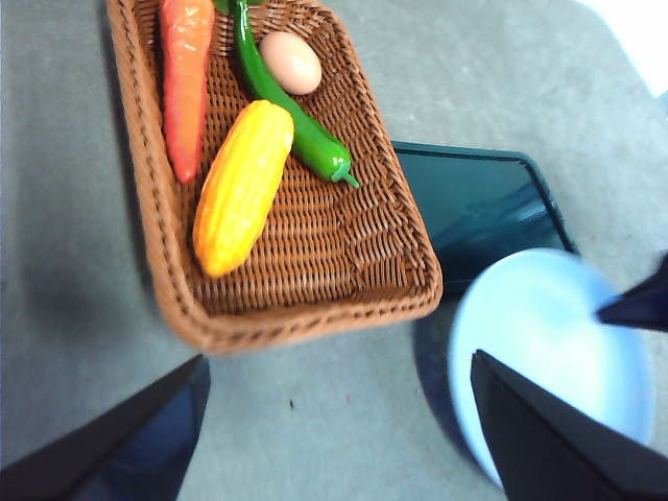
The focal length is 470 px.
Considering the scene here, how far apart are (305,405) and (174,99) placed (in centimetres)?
22.7

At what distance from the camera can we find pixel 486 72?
0.657 m

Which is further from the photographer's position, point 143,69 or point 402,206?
point 402,206

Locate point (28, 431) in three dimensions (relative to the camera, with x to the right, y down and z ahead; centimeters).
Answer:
(-16.2, 9.4, 24.6)

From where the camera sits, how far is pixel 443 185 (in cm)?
49.4

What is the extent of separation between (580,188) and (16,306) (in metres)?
0.635

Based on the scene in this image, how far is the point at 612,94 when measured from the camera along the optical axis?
844mm

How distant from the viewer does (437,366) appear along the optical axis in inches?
15.32

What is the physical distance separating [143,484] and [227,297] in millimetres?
230

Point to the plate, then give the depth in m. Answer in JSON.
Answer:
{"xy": [544, 334], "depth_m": 0.442}

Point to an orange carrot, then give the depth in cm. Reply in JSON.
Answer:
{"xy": [185, 84], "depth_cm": 33.0}

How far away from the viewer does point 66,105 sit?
336 mm

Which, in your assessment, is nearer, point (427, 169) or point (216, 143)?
point (216, 143)

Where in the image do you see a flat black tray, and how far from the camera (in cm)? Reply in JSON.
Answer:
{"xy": [481, 209], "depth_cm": 50.7}

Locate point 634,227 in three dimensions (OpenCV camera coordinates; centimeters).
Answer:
(40.4, -3.3, 65.9)

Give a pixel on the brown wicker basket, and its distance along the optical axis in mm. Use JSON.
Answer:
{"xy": [313, 314], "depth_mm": 279}

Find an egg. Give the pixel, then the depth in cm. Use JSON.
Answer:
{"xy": [290, 61], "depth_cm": 39.7}

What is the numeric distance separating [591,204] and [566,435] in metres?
0.631

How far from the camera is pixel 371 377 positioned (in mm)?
356

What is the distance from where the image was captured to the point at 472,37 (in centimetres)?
68.3

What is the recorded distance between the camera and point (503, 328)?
16.80 inches

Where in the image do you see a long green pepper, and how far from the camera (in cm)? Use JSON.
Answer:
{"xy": [297, 126], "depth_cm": 37.8}

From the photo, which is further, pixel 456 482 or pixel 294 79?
pixel 294 79
